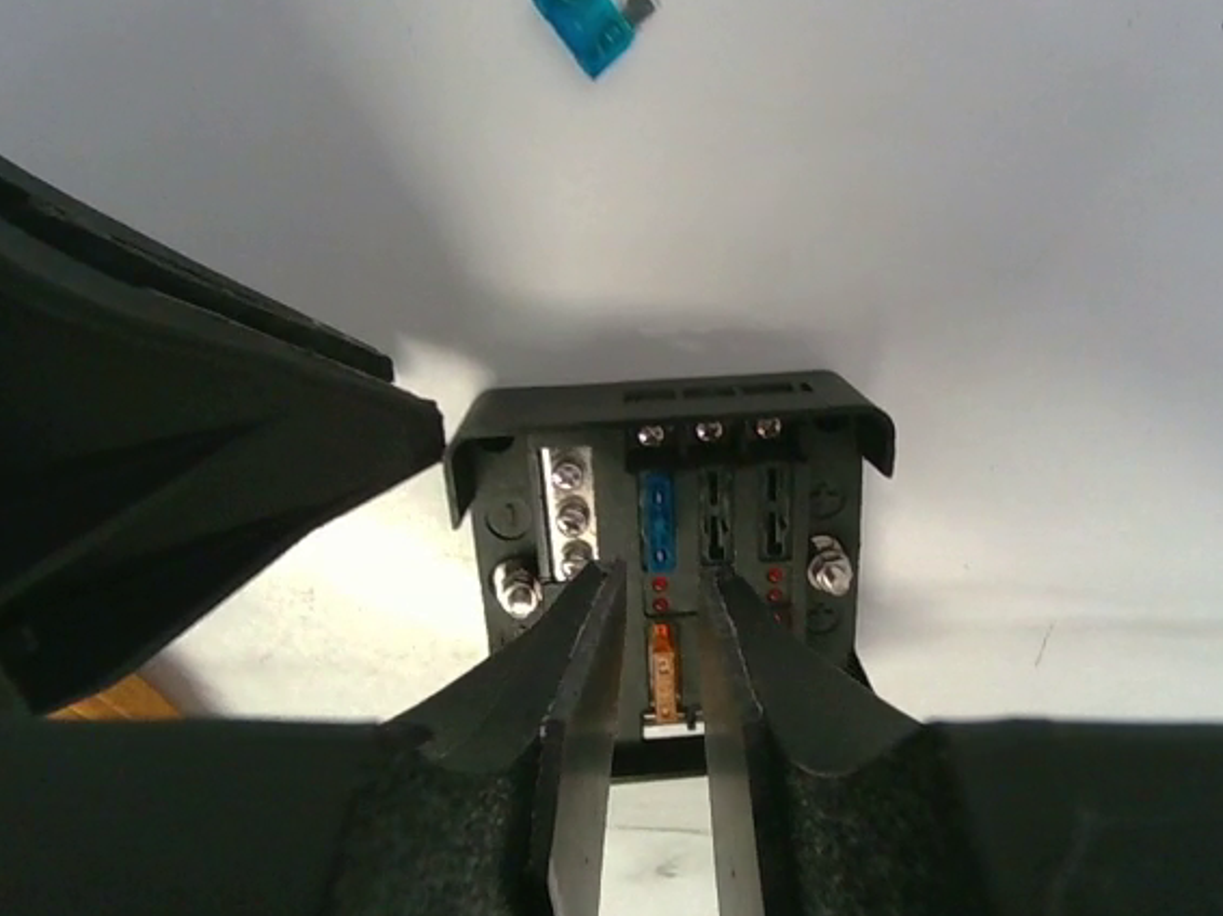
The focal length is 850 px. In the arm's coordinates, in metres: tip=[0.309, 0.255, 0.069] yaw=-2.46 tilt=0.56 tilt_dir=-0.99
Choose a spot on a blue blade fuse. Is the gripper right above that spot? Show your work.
Blue blade fuse: pixel (575, 3)
Where the gripper would land: (640, 522)
Offset right in the image ≈ -0.010 m
Offset up in the image ≈ 0.101 m
Image right, in the arm's axes = (cos(yaw), sin(yaw)) = (cos(-2.46), sin(-2.46)) = (-0.777, -0.630)
Image up, in the arm's axes = (-sin(yaw), cos(yaw)) = (0.630, -0.777)
Move = offset right × image right + offset up × image up = -0.010 × (-0.777, -0.630) + 0.101 × (0.630, -0.777) = (0.071, -0.072) m
New position = tip + move = (0.309, 0.255) + (0.071, -0.072) = (0.380, 0.183) m
Length of the move = √(0.071² + (-0.072)²) = 0.101 m
Lined up (within 0.02 m)? 0.101 ≥ 0.02, so no
